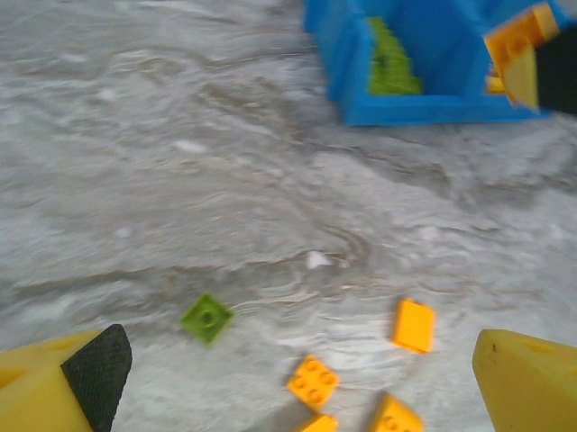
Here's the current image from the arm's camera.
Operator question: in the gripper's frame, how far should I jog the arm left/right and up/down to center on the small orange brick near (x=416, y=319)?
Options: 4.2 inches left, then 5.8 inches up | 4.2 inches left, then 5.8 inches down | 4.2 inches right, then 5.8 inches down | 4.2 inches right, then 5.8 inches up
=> 4.2 inches right, then 5.8 inches down
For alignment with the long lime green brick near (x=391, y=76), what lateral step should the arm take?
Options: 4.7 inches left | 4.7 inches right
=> 4.7 inches right
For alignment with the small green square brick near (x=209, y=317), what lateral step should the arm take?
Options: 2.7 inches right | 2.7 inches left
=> 2.7 inches left
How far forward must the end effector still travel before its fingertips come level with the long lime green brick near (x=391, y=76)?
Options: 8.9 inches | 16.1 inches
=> 16.1 inches
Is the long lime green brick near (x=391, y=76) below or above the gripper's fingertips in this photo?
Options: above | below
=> above
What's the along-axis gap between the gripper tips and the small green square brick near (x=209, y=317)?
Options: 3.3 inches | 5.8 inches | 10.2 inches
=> 5.8 inches
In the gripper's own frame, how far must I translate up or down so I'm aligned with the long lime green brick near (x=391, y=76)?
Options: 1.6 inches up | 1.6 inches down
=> 1.6 inches up
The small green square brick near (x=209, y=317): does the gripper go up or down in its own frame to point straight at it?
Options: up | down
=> down
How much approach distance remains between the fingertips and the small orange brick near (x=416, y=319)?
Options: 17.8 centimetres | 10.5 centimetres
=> 17.8 centimetres
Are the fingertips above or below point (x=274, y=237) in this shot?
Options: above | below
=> below
